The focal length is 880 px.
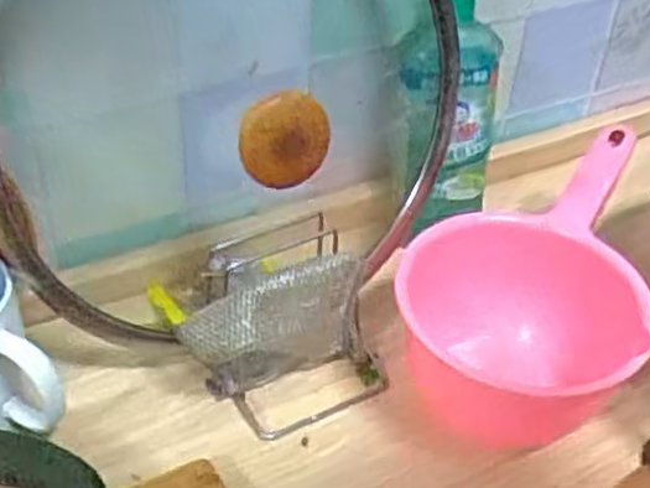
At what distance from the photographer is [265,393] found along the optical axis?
585 mm

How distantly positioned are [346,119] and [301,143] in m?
0.156

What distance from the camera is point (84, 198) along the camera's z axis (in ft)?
2.048

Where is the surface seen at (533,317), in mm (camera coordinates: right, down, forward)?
(140, 50, 597)

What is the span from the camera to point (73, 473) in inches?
19.71

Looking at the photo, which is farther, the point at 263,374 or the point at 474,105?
the point at 474,105

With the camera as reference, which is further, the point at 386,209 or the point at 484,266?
the point at 386,209

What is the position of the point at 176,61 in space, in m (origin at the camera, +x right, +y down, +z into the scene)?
(-0.095, -0.117, 0.567)

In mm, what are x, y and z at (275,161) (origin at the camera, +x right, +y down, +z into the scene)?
(-28, -47, 504)

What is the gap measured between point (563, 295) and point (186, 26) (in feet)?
0.999

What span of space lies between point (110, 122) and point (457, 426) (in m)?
0.307

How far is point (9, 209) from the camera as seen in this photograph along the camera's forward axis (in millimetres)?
509

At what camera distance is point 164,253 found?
25.70 inches

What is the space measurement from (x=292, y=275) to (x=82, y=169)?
17.5 centimetres

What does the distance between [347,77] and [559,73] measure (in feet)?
0.755

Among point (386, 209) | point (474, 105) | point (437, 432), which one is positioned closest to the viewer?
point (437, 432)

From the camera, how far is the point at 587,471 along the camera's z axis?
55.1 centimetres

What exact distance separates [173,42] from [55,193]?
14.4 cm

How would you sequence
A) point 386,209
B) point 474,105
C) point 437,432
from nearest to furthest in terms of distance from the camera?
point 437,432
point 474,105
point 386,209

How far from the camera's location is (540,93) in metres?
0.770

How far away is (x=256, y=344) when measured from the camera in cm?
53.0

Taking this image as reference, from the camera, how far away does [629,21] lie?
77.7 cm

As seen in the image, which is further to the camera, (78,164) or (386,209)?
(386,209)
